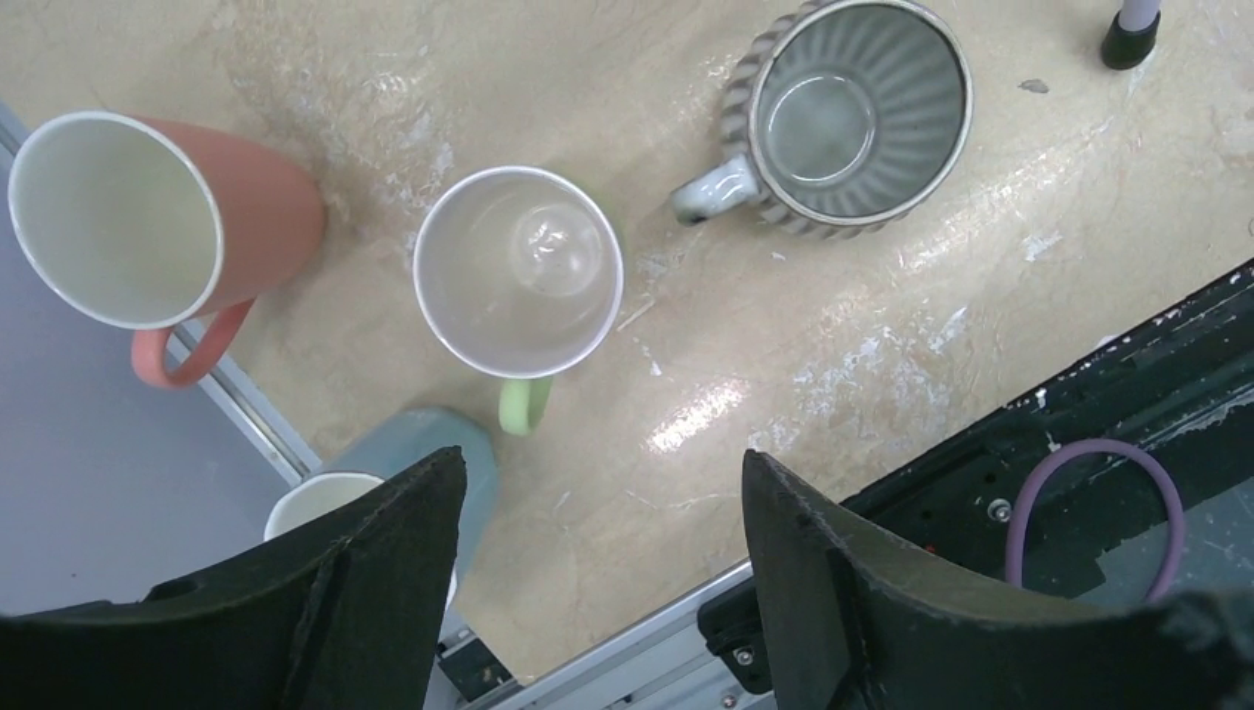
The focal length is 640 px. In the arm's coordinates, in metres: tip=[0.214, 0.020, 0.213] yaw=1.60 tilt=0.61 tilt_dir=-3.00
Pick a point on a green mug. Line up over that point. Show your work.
Green mug: pixel (515, 250)
Where the gripper would land: (647, 318)
Gap right in the picture ≈ -0.069 m
Gap up in the picture ≈ 0.037 m
Picture right, in the arm's axes = (cos(yaw), sin(yaw)) = (cos(1.60), sin(1.60)) = (-0.029, 1.000)
Picture up, in the arm's axes = (-sin(yaw), cos(yaw)) = (-1.000, -0.029)
Move = gap right × picture right + gap up × picture up = -0.069 × (-0.029, 1.000) + 0.037 × (-1.000, -0.029) = (-0.035, -0.070) m
New position = tip + move = (0.214, 0.020) + (-0.035, -0.070) = (0.179, -0.050) m
Length of the move = √((-0.035)² + (-0.070)²) = 0.078 m
Already lined up (within 0.02 m)? 0.078 ≥ 0.02, so no
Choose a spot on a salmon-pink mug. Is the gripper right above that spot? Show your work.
Salmon-pink mug: pixel (172, 218)
Where the gripper would land: (647, 318)
Gap right in the picture ≈ -0.209 m
Gap up in the picture ≈ 0.053 m
Picture right, in the arm's axes = (cos(yaw), sin(yaw)) = (cos(1.60), sin(1.60)) = (-0.029, 1.000)
Picture up, in the arm's axes = (-sin(yaw), cos(yaw)) = (-1.000, -0.029)
Move = gap right × picture right + gap up × picture up = -0.209 × (-0.029, 1.000) + 0.053 × (-1.000, -0.029) = (-0.047, -0.211) m
New position = tip + move = (0.214, 0.020) + (-0.047, -0.211) = (0.167, -0.191) m
Length of the move = √((-0.047)² + (-0.211)²) = 0.216 m
Lined up (within 0.02 m)? 0.216 ≥ 0.02, so no
